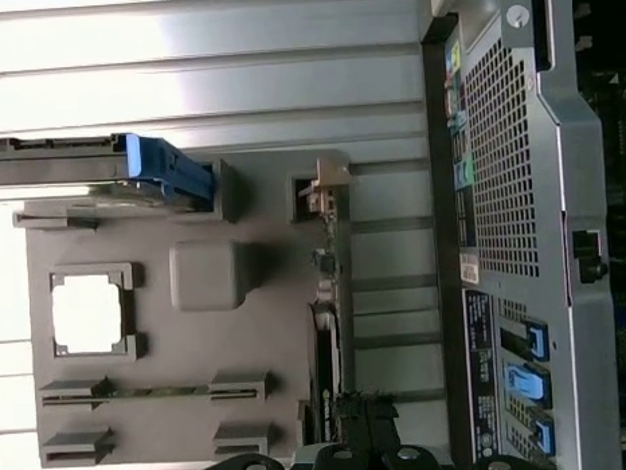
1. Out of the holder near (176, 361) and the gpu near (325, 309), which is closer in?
the gpu
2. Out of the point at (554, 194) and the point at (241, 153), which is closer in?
the point at (554, 194)
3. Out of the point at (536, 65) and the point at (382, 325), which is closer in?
the point at (536, 65)
